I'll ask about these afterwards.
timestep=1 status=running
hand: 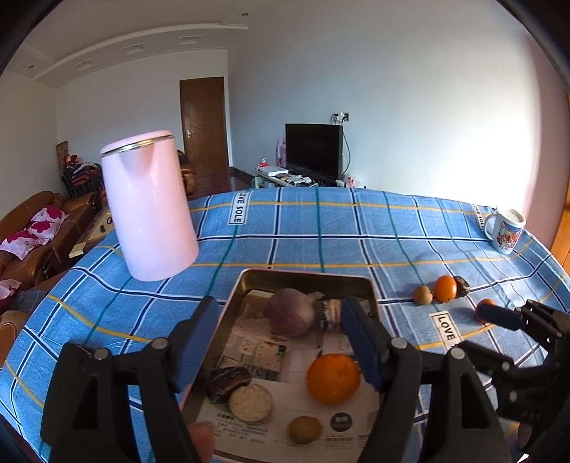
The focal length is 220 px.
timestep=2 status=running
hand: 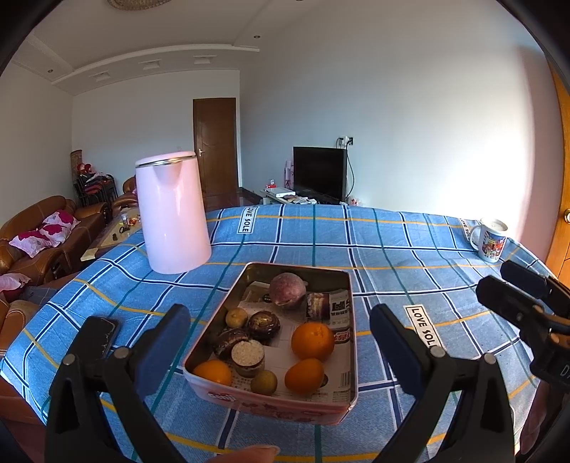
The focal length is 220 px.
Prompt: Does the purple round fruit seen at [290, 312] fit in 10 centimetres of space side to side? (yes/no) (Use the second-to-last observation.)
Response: Yes.

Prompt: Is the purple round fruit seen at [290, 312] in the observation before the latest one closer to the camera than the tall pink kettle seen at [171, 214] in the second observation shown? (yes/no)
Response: Yes.

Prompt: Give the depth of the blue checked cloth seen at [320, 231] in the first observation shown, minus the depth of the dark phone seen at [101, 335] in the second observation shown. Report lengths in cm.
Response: 19.0 centimetres.

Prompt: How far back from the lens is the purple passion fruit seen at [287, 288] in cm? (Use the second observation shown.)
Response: About 26.8 centimetres.

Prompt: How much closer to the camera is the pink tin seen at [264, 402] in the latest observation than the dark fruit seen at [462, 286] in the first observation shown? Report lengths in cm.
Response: 9.1 centimetres.

